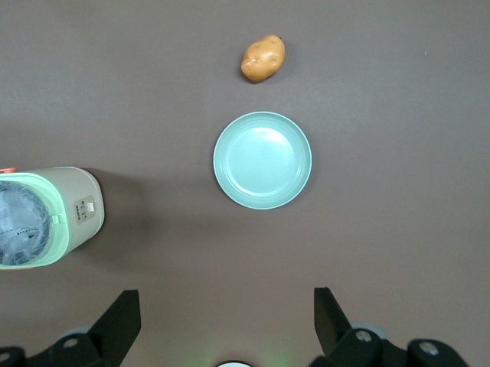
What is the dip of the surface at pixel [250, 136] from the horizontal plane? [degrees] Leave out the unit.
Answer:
2
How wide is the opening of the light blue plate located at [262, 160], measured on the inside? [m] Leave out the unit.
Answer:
0.184
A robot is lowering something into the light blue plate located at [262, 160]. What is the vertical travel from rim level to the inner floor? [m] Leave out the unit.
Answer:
0.013
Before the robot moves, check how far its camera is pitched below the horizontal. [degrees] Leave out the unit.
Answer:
81
